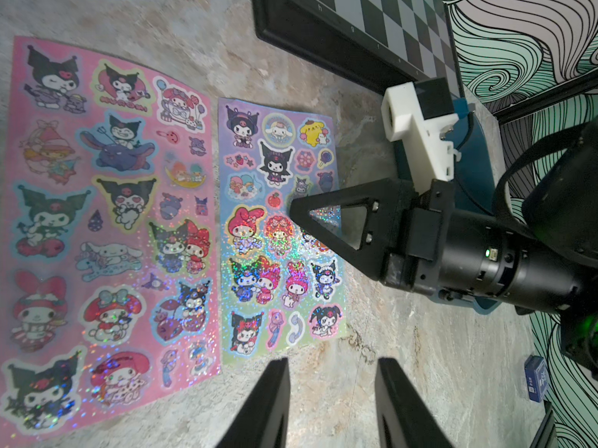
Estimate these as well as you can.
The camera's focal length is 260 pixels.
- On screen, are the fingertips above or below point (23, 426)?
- Above.
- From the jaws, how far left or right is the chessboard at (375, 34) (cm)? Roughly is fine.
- 4 centimeters to the right.
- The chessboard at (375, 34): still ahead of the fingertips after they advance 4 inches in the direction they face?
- Yes.
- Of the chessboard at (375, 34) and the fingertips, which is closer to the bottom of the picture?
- The fingertips.
